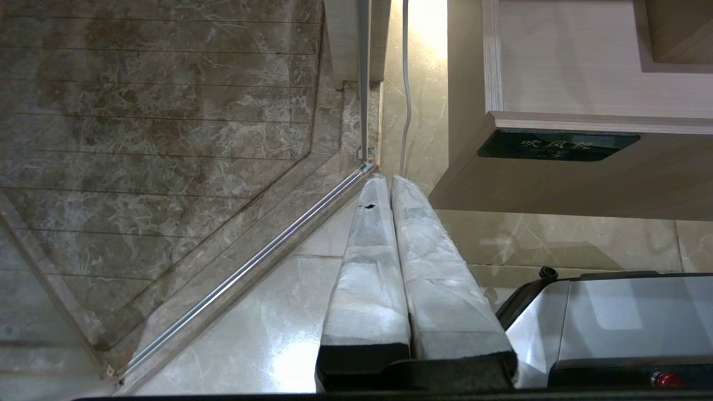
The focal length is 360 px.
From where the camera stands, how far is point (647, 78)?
441mm

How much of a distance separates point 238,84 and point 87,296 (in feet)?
1.555

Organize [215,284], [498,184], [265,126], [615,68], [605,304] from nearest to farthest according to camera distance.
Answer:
[498,184] → [605,304] → [615,68] → [215,284] → [265,126]

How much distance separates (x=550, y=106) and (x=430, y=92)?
1.072ft

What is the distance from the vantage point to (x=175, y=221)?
0.652m

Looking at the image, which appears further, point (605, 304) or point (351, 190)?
point (351, 190)

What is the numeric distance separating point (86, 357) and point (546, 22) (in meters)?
0.821

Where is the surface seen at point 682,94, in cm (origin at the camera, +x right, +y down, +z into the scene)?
(39.8, -13.5, 43.6)

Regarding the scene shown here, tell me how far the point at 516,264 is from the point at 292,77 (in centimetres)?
56.2

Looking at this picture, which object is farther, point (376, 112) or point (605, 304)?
point (376, 112)

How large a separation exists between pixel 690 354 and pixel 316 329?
0.491 metres

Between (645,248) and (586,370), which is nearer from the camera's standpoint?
(586,370)

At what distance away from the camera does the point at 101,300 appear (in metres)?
0.620

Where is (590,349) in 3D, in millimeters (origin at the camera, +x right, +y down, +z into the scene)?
(253, 156, 386)

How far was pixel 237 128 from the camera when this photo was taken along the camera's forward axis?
704 millimetres

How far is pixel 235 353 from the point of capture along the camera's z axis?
23.90 inches

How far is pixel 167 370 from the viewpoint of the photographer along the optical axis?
1.967 ft

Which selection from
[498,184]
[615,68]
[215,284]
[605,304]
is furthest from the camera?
[215,284]

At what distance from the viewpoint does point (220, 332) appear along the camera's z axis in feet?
2.021

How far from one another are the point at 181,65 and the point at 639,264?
3.156 ft

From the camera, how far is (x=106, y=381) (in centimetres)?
54.2

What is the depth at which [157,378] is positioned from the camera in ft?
1.957

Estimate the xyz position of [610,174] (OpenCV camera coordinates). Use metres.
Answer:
(0.215, -0.026, 0.302)
